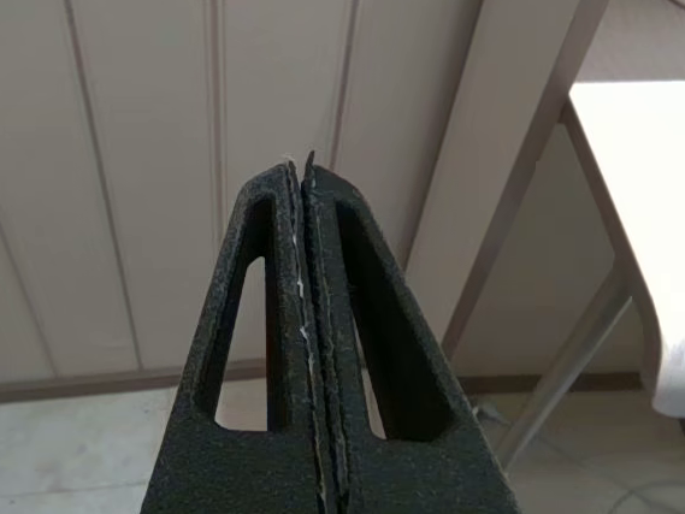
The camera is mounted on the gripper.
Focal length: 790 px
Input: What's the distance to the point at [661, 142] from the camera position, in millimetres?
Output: about 517 millimetres
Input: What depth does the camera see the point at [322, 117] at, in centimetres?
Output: about 76.7 centimetres
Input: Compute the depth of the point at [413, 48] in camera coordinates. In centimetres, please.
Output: about 71.8 centimetres
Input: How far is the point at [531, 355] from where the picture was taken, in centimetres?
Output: about 117.9 centimetres
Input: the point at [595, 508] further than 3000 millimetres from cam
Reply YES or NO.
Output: NO
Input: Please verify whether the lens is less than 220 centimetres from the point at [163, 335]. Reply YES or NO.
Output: YES
